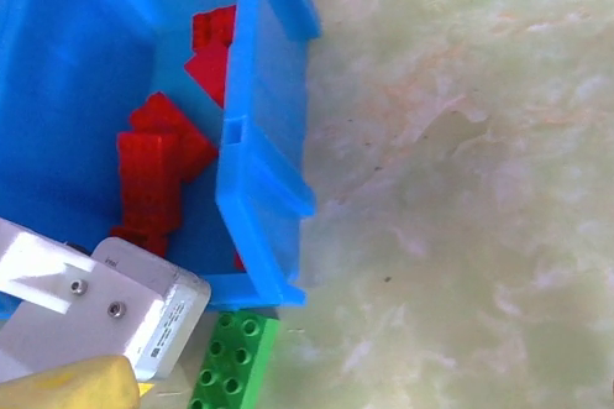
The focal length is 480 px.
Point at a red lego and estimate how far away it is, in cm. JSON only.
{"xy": [159, 114], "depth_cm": 33.3}
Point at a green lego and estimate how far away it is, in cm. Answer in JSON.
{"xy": [222, 400], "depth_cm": 26.4}
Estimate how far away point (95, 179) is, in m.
0.31
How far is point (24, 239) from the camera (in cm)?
16.3
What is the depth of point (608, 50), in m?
0.31
